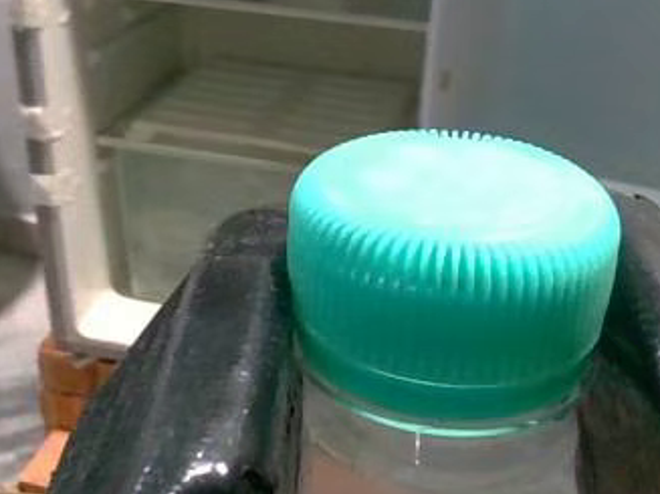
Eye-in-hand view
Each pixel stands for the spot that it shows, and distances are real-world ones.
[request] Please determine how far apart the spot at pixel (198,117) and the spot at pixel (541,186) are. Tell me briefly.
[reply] Somewhere around 93.1 centimeters.
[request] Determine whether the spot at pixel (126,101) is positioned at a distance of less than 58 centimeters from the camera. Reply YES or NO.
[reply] NO
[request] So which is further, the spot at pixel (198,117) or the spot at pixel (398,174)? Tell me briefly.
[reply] The spot at pixel (198,117) is deeper.
